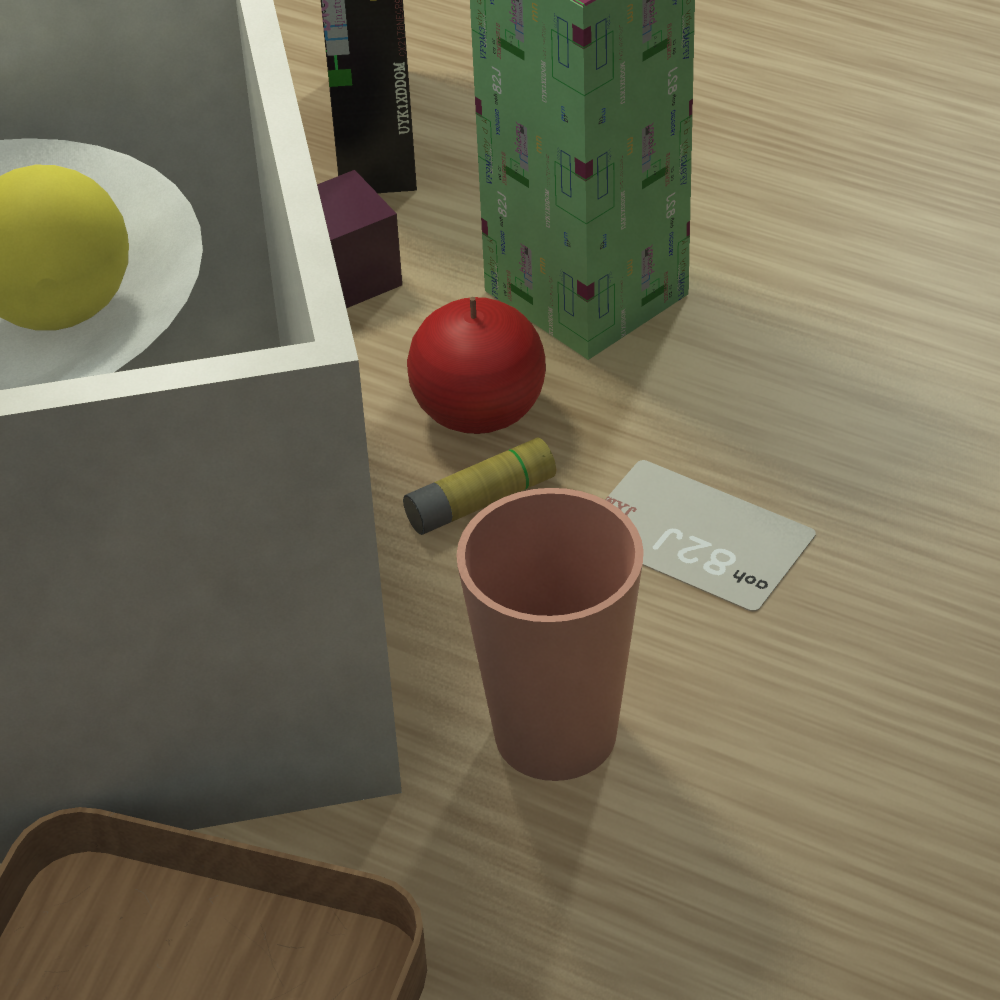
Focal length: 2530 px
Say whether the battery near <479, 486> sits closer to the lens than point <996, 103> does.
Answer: yes
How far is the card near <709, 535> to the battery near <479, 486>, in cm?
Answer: 9.8 cm
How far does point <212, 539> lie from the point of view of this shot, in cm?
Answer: 85.1 cm
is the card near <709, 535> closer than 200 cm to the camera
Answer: yes
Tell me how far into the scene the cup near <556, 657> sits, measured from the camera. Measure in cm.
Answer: 90.3 cm
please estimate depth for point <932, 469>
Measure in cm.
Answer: 107.8 cm
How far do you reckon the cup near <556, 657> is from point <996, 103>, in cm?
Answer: 49.6 cm
